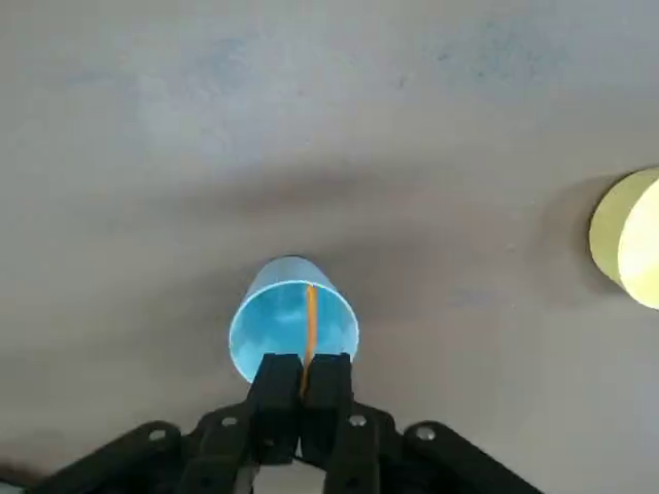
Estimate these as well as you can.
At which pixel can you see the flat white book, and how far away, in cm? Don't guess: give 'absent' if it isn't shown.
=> absent
Find the blue IKEA cup and give the pixel. Don't guess: give 'absent' if it isn't shown.
=> [293, 322]
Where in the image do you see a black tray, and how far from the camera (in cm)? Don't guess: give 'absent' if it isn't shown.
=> absent
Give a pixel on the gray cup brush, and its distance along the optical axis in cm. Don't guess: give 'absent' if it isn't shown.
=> absent
